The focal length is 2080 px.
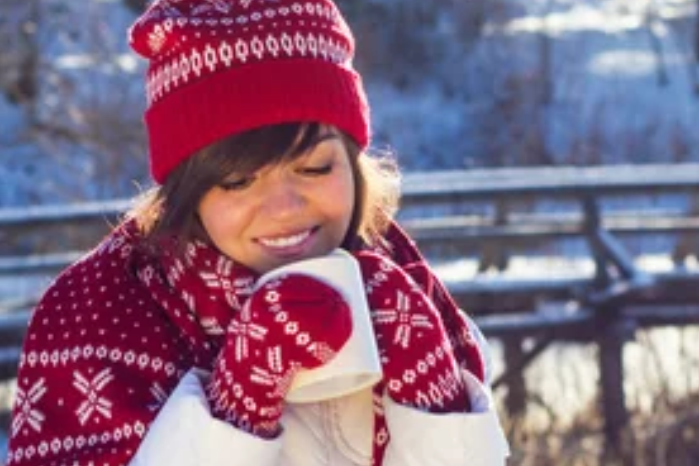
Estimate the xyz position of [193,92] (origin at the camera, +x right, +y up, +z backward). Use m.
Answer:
(-0.16, 0.15, -2.19)

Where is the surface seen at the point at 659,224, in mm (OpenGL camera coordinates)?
(1830, 54, -12217)

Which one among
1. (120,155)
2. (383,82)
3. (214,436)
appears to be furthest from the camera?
(383,82)

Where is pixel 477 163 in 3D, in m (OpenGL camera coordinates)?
(1.51, 0.82, -24.53)

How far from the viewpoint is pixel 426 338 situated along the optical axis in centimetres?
202

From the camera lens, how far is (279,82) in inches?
86.3

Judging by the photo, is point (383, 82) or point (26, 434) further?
point (383, 82)

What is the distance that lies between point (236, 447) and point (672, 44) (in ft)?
95.0

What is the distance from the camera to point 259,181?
2210 millimetres

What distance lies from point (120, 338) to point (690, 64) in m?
27.3

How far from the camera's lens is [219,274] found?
2157 millimetres

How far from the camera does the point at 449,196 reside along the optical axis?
34.3ft

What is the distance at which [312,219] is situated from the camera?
2.21 meters

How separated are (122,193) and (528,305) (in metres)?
4.46

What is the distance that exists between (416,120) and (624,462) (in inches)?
635

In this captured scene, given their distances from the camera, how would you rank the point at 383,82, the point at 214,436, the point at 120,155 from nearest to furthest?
1. the point at 214,436
2. the point at 120,155
3. the point at 383,82

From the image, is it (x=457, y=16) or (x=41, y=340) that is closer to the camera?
(x=41, y=340)

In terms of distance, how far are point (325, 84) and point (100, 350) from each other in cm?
38

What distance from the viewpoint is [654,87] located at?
92.0 feet

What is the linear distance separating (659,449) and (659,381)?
125 cm

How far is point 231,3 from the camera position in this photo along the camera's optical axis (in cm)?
224

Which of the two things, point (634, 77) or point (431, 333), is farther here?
point (634, 77)

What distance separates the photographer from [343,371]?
191cm
